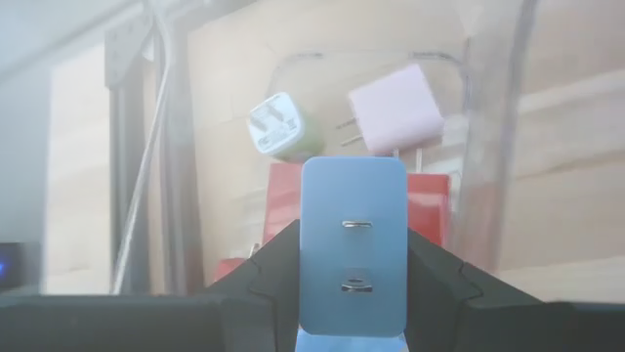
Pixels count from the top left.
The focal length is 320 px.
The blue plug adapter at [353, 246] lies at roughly 81 mm from the camera.
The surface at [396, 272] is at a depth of 80 mm.
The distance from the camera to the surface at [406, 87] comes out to 177 mm.
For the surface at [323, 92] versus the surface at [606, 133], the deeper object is the surface at [323, 92].
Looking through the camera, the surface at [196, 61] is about 279 mm away.
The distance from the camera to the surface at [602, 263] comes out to 157 mm.
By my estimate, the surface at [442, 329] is 65 mm from the camera.
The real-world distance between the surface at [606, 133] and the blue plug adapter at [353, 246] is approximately 172 mm.
